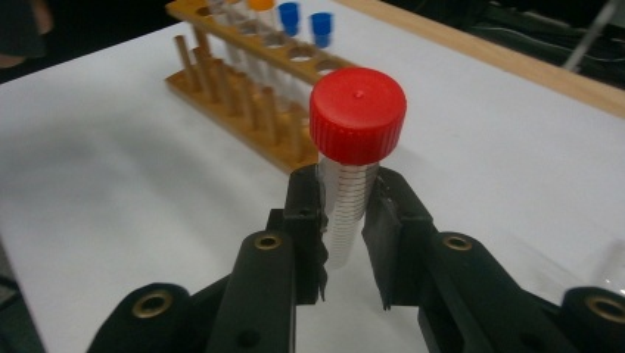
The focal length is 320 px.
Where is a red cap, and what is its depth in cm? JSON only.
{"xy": [357, 97], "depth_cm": 5.7}
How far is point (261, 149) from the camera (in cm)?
28.8
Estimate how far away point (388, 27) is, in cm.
46.2
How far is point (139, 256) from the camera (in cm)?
23.5
